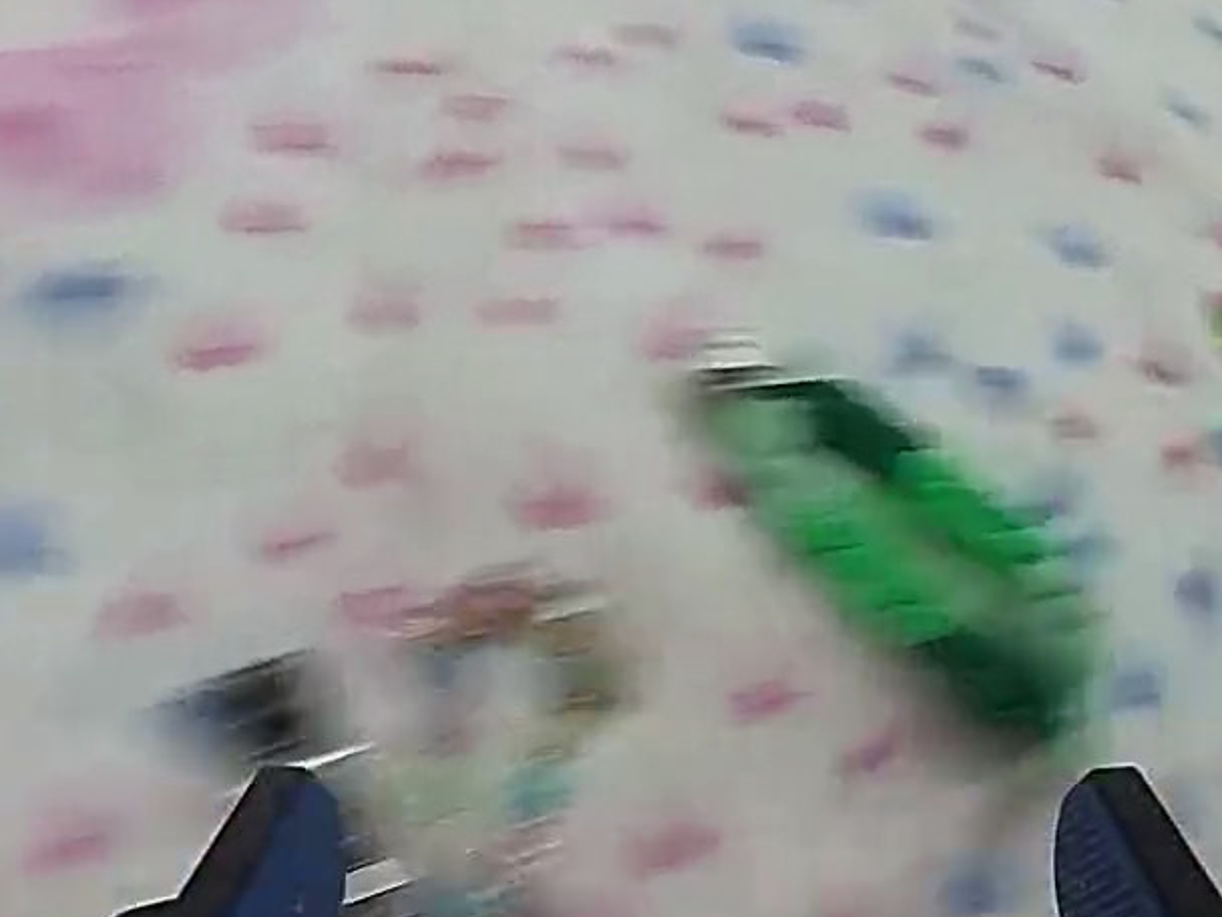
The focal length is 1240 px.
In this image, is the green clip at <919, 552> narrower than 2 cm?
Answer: No
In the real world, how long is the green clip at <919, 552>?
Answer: 0.086 m
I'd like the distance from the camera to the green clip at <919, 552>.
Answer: 0.200 m
